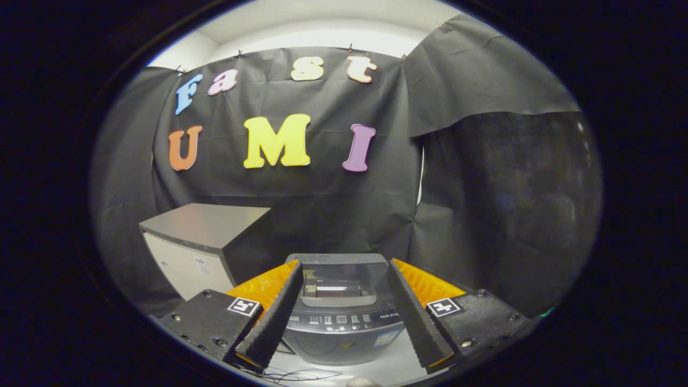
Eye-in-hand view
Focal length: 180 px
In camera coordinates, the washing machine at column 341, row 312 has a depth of 0.402 m.
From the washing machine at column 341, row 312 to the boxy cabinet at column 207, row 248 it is 0.390 m.
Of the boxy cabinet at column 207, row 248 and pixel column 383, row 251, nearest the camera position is the boxy cabinet at column 207, row 248.
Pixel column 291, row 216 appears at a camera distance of 0.797 m.
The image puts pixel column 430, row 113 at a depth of 0.660 m.
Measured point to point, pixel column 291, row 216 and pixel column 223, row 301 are 0.765 m apart.
